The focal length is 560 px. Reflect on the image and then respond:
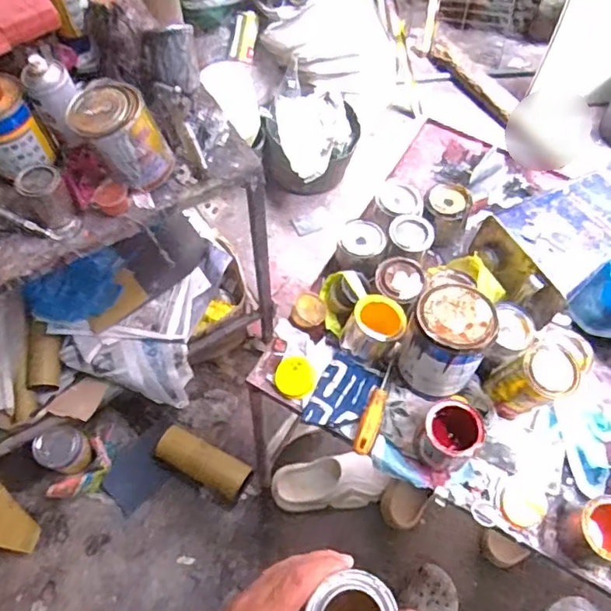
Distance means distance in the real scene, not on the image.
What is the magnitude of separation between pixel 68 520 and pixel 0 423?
300 millimetres

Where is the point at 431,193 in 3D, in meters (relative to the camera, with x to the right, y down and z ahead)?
(0.199, -0.178, 0.891)

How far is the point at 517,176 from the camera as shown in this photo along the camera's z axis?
100.3 centimetres

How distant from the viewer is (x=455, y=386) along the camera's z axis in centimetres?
75.0

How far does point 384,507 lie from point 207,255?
0.754 metres

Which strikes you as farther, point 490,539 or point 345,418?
point 490,539

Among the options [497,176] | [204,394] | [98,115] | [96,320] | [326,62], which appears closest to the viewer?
[98,115]

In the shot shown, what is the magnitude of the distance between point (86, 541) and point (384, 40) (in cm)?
175.3

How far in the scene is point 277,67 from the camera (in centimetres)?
179.6

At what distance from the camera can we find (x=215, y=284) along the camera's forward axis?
137.9cm

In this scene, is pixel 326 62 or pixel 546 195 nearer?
pixel 546 195

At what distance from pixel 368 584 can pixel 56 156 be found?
32.60 inches

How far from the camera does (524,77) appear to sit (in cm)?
216.3

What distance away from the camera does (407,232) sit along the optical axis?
0.848 m

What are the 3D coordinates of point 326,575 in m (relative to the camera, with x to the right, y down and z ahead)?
(0.015, 0.199, 0.415)

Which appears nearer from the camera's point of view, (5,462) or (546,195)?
(546,195)

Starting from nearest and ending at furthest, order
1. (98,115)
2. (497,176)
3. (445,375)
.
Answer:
(445,375) → (98,115) → (497,176)

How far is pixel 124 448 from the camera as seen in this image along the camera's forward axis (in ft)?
4.815

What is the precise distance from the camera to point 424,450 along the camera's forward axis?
0.722 metres

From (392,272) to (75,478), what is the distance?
3.296ft

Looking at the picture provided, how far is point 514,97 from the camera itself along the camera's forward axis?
7.015 feet

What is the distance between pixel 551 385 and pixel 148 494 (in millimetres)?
1084

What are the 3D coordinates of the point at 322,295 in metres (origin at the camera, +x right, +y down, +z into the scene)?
(0.025, -0.015, 0.839)
